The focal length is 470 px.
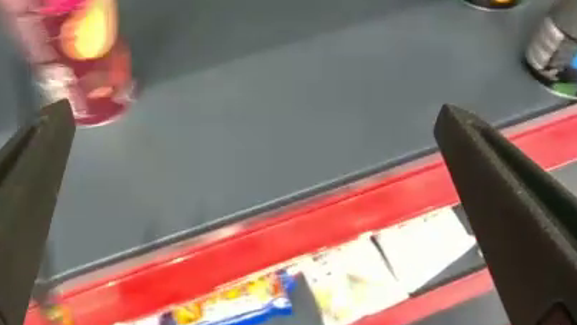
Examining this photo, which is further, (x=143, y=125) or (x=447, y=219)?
(x=447, y=219)

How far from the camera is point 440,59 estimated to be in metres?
0.41

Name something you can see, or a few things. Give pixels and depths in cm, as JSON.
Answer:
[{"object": "purple can", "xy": [57, 3], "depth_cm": 27.5}]

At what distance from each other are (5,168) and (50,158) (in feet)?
0.04

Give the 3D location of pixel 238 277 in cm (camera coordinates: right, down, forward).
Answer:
(-3.6, 8.0, 33.0)

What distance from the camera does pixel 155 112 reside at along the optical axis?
0.37m

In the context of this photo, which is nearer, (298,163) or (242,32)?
(298,163)

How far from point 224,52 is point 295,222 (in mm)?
173

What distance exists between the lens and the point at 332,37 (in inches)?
16.56

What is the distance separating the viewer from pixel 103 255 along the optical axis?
0.29 metres

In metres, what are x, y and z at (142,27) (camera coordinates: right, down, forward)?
(-0.140, -0.129, 0.430)

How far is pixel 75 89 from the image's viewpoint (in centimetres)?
33.0

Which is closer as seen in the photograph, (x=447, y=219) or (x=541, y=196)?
(x=541, y=196)

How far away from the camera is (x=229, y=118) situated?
365 mm

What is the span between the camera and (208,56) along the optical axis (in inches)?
16.01

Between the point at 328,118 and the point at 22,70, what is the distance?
11.02 inches

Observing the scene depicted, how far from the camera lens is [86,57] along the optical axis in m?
0.31
